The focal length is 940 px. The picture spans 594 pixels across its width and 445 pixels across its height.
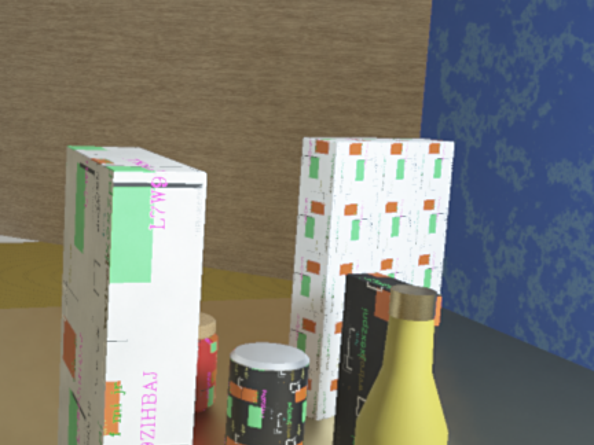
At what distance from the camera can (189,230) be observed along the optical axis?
59.7 cm

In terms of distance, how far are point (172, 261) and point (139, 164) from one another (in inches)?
2.92

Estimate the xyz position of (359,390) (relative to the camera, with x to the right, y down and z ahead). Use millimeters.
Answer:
(58, 159, 893)

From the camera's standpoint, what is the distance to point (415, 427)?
60.6 cm

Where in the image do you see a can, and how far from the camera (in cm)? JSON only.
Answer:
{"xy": [266, 409], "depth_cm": 84.4}

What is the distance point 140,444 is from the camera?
60.8 cm

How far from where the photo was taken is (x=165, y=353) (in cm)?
60.5

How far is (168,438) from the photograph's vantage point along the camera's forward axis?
0.61 meters

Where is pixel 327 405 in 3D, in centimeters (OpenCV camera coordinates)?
(3.3, 19.9, 102.7)

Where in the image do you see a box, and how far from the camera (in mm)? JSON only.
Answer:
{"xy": [362, 232], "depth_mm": 1021}

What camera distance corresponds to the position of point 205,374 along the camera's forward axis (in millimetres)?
1004

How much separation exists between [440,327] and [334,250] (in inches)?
20.39

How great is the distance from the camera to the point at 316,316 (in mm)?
1009

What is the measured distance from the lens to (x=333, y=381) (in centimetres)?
102.7
